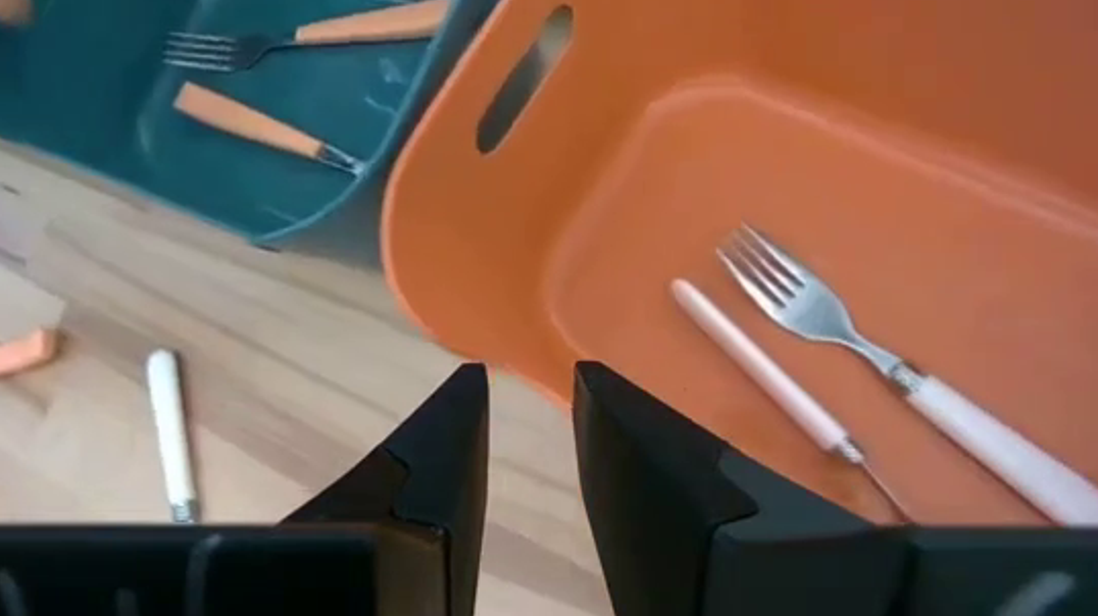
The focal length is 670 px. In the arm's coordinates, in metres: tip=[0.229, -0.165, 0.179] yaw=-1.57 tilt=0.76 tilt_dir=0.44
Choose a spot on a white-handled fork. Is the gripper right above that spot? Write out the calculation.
White-handled fork: at (850, 337)
Going straight down, the gripper lands at: (662, 444)
Error right in the picture ≈ 0.074 m
Error up in the picture ≈ 0.039 m
Picture right, in the arm's axes = (cos(yaw), sin(yaw)) = (cos(-1.57), sin(-1.57)) = (0.001, -1.000)
Picture up, in the arm's axes = (-sin(yaw), cos(yaw)) = (1.000, 0.001)
Move = error right × picture right + error up × picture up = 0.074 × (0.001, -1.000) + 0.039 × (1.000, 0.001) = (0.039, -0.074) m
New position = tip + move = (0.229, -0.165) + (0.039, -0.074) = (0.268, -0.239) m
Distance to move = √(0.039² + (-0.074)²) = 0.084 m
Lined up (within 0.02 m)? 0.084 ≥ 0.02, so no
